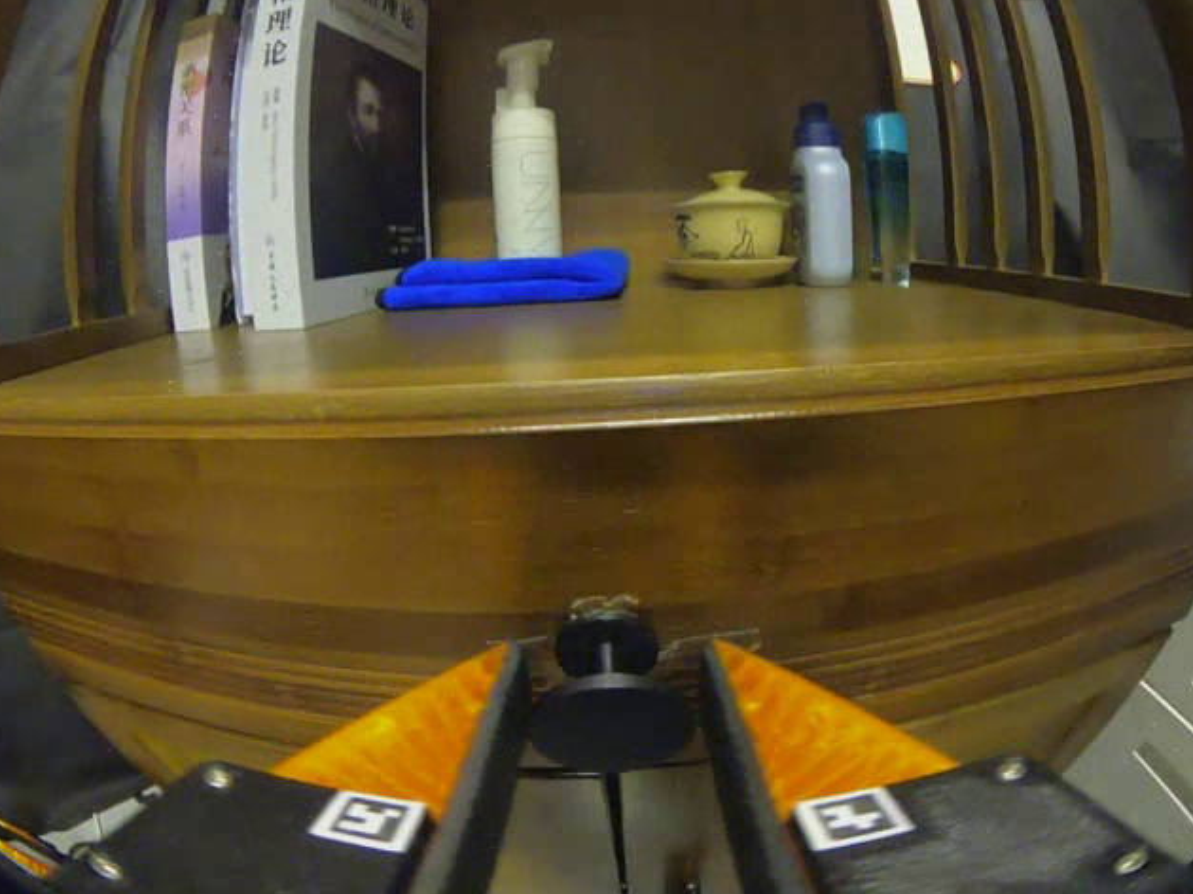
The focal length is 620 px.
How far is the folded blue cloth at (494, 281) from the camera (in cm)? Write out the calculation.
Physical size ≈ 14.1 cm
Edge pixels: (386, 289), (628, 273)
Size in pixels = √((628 - 386)² + (289 - 273)²) = 243 px
Depth = focal length · physical size / size in pixels = 620 · 14.1 / 243 = 36.0 cm
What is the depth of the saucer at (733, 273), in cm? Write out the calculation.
Physical size ≈ 7.7 cm
Edge pixels: (669, 272), (790, 270)
Size in pixels = √((790 - 669)² + (272 - 270)²) = 121 px
Depth = focal length · physical size / size in pixels = 620 · 7.7 / 121 = 39.5 cm
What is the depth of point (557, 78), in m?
0.44
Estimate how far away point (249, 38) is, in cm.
25.6
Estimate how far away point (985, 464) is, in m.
0.16
